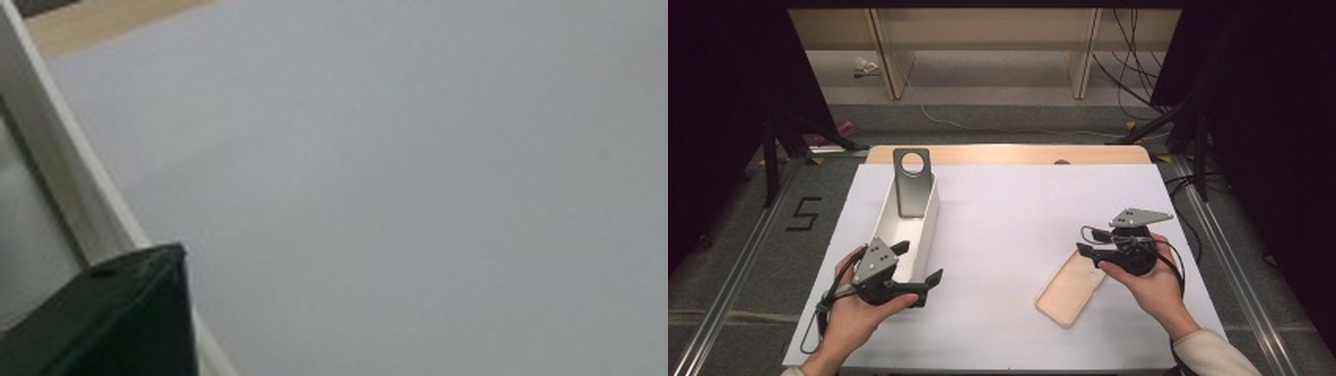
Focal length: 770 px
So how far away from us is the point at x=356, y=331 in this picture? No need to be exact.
Around 26 centimeters.

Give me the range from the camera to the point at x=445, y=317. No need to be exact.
Around 26 centimeters.

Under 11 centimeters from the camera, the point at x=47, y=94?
No.

